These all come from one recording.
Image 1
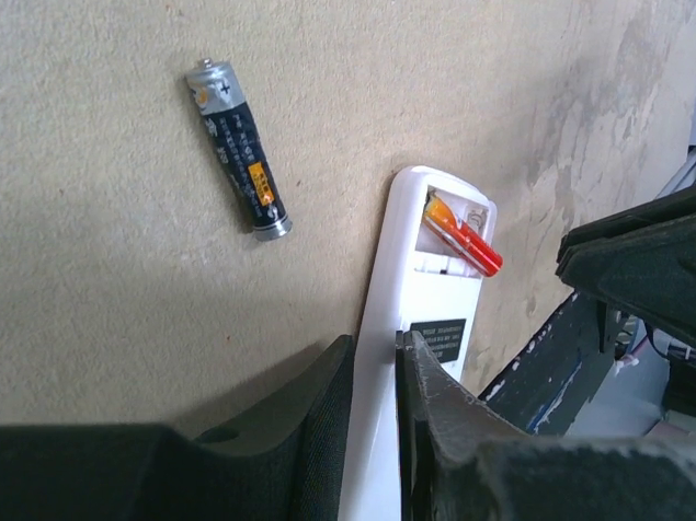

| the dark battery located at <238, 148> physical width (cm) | 1 |
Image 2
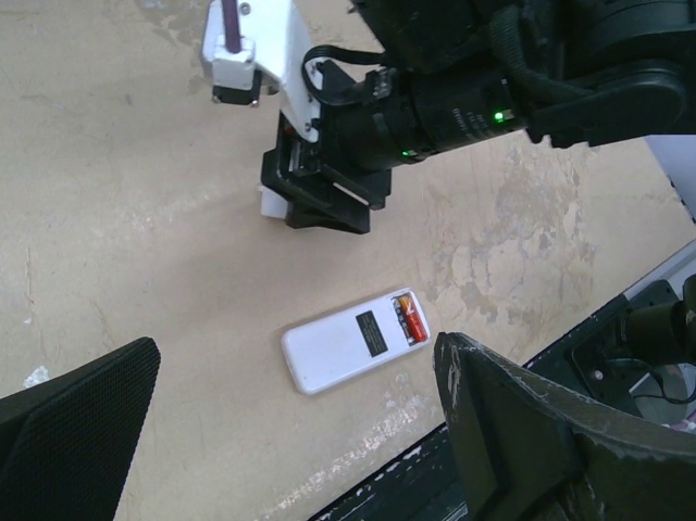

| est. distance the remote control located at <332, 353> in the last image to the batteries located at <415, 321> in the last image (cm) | 9 |
